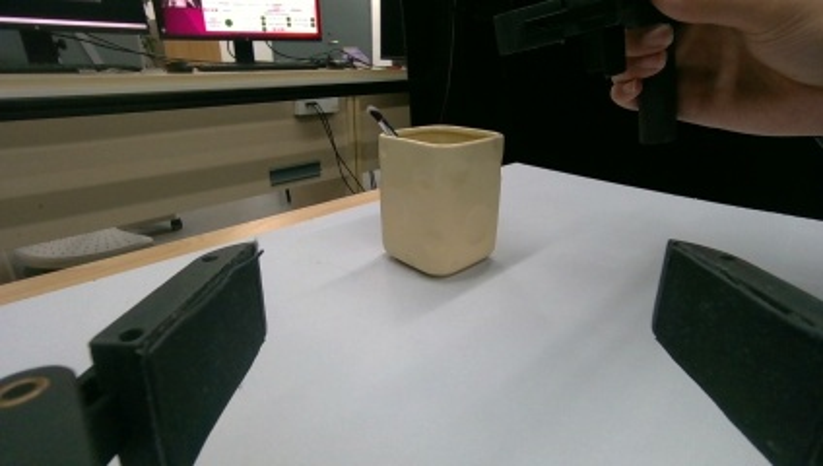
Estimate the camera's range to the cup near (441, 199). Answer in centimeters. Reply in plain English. The distance between the lens and the cup near (441, 199) is 31.2 cm.
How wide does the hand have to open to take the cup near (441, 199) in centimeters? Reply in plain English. To grasp the cup near (441, 199), the gripper must open about 9.7 cm.
